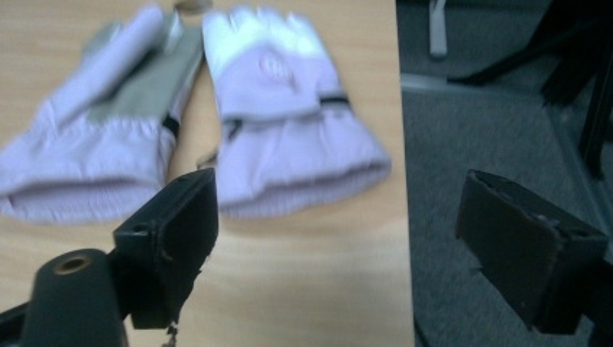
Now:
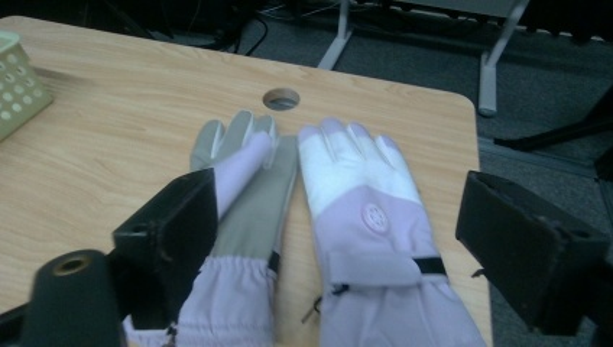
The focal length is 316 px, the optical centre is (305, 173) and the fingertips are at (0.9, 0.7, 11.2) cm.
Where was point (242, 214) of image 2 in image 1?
[134, 87]
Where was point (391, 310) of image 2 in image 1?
[288, 137]
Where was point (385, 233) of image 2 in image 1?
[286, 80]
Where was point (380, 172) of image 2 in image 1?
[285, 37]
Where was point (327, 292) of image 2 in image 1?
[224, 139]
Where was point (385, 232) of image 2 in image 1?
[286, 78]
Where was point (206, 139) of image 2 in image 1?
[102, 36]
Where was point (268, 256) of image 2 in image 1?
[160, 116]
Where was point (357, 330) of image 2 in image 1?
[254, 162]
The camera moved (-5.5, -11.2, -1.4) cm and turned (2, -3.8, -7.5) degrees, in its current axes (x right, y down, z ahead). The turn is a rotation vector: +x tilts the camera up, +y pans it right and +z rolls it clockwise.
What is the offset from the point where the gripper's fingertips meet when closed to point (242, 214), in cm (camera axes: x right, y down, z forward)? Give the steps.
In image 1: (134, 87)
Lens distortion: small
Corrected for the turn = (134, 87) rotated by (-2, 3.8, 7.5) degrees = (173, 82)
Disparity in y = 82 − 214 = -132 px
Pixels from centre = 82 − 173 = -91 px
Depth = (focal length × move down − pixels from centre × move ahead) ÷ disparity = (316 × (-11.2) − (-91) × (-1.4)) ÷ (-132) = (-3539.2 − 127.4) ÷ (-132) = -3666.6 ÷ (-132) = 27.8 cm
Right of the camera = (x − centre x) × depth ÷ focal length = (242 − 305) × 27.8 ÷ 316 = -5.5 cm
Down from the camera = (y − centre y) × depth ÷ focal length = (214 − 173) × 27.8 ÷ 316 = 3.6 cm
Offset = (right, down, depth) − fingertips = (-5.5, 3.6, 27.8) − (0.9, 0.7, 11.2) = (-6.4, 2.9, 16.6) cm
Between the fingers? no
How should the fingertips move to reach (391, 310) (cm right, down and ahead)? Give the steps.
In image 1: (288, 137)
Lens distortion: small
Corrected for the turn = (288, 137) rotated by (-2, 3.8, 7.5) degrees = (313, 148)
Disparity in y = 148 − 310 = -162 px
Pixels from centre = 148 − 173 = -25 px
Depth = (focal length × move down − pixels from centre × move ahead) ÷ disparity = (316 × (-11.2) − (-25) × (-1.4)) ÷ (-162) = (-3539.2 − 35) ÷ (-162) = -3574.2 ÷ (-162) = 22.1 cm
Right of the camera = (x − centre x) × depth ÷ focal length = (391 − 305) × 22.1 ÷ 316 = 6.0 cm
Down from the camera = (y − centre y) × depth ÷ focal length = (310 − 173) × 22.1 ÷ 316 = 9.6 cm
Offset = (right, down, depth) − fingertips = (6.0, 9.6, 22.1) − (0.9, 0.7, 11.2) = (5.1, 8.9, 10.9) cm
Between the fingers? no
